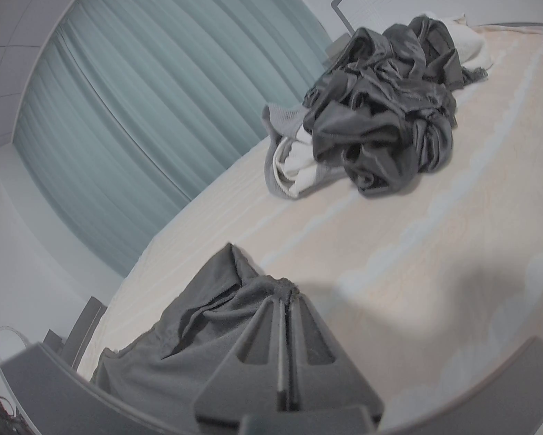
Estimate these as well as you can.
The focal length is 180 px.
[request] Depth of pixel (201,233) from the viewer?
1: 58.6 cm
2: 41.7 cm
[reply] 2
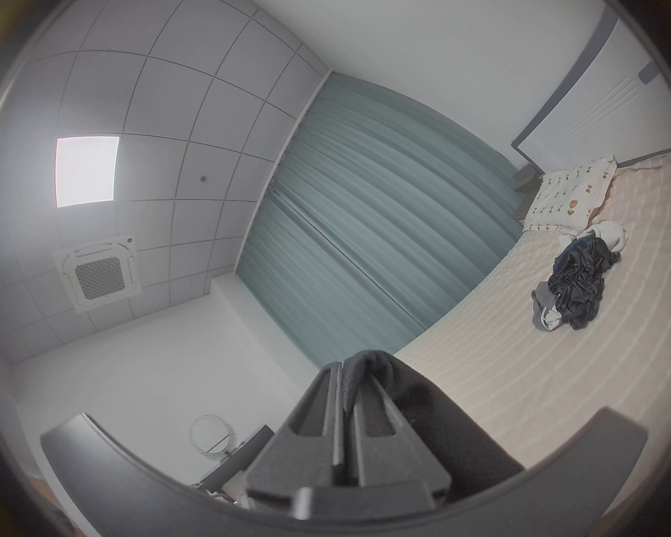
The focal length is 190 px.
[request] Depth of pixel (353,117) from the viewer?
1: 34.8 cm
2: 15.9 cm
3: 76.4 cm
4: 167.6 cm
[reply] 4
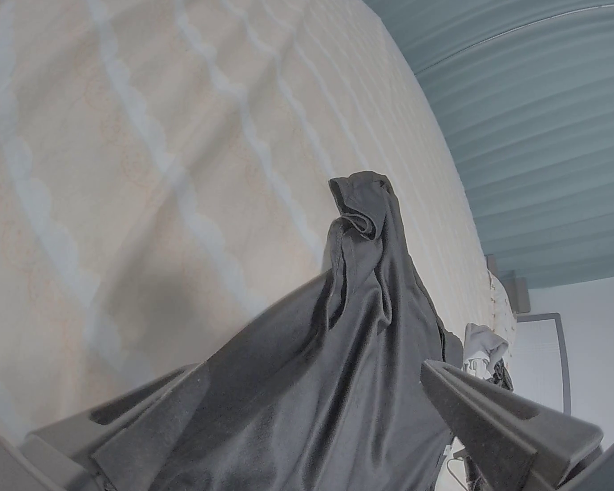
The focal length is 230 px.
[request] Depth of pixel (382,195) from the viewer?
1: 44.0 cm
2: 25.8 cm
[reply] 2
